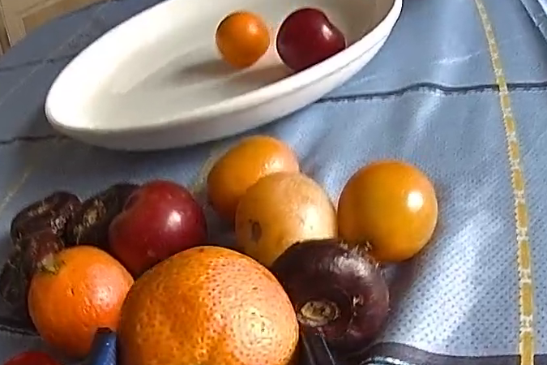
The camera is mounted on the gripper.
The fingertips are 41 millimetres off the table.
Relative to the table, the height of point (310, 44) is 31 millimetres.
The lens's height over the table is 147 millimetres.
